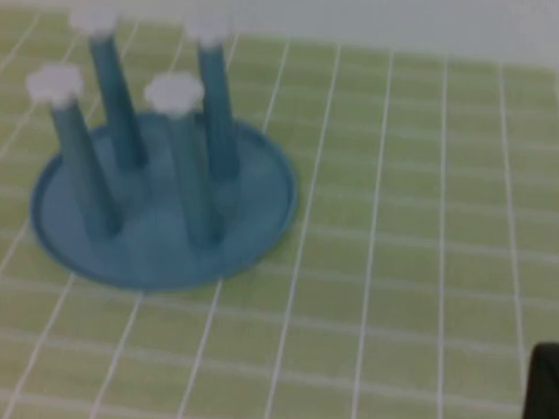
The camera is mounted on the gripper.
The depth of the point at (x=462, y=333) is 44 cm.
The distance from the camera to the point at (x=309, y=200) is 52 cm.
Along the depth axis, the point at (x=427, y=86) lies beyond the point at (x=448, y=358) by 19 cm.
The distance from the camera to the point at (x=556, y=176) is 54 cm.
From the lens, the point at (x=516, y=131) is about 57 cm away.
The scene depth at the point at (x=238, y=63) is 63 cm.
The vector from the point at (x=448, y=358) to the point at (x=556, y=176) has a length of 19 cm.
